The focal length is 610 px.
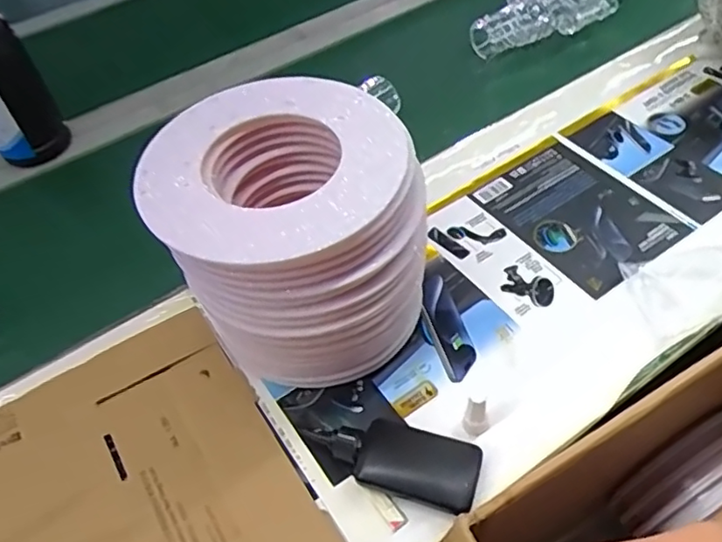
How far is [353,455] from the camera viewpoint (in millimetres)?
477

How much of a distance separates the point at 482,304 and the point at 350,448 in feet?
0.612

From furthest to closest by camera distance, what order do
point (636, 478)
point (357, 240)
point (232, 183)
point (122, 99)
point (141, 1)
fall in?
point (141, 1) → point (122, 99) → point (636, 478) → point (232, 183) → point (357, 240)

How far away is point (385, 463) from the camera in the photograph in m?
0.472

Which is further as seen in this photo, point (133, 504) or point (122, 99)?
point (122, 99)

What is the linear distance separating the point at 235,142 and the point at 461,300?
0.839 feet

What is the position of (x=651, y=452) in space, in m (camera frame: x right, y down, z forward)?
(0.301, 0.188, 0.633)

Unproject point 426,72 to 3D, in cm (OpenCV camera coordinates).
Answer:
(11.4, -34.3, 105.9)

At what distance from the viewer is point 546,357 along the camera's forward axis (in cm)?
53.0

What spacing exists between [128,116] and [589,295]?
0.638 m

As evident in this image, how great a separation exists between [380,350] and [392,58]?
0.633 metres

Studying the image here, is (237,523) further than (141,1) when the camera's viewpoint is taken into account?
No

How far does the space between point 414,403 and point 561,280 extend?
0.636 ft

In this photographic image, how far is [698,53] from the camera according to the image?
799mm

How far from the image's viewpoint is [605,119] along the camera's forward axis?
73.2 cm

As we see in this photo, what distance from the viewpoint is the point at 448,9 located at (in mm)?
1004

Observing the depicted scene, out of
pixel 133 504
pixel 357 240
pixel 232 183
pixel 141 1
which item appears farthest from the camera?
pixel 141 1

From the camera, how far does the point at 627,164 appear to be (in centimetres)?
68.1

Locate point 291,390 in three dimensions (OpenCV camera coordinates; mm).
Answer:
(-61, 104, 533)

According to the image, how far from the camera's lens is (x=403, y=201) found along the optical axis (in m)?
0.419

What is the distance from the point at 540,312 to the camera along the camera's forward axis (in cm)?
56.4

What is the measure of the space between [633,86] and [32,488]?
780mm

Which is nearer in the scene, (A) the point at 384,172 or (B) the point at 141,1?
(A) the point at 384,172
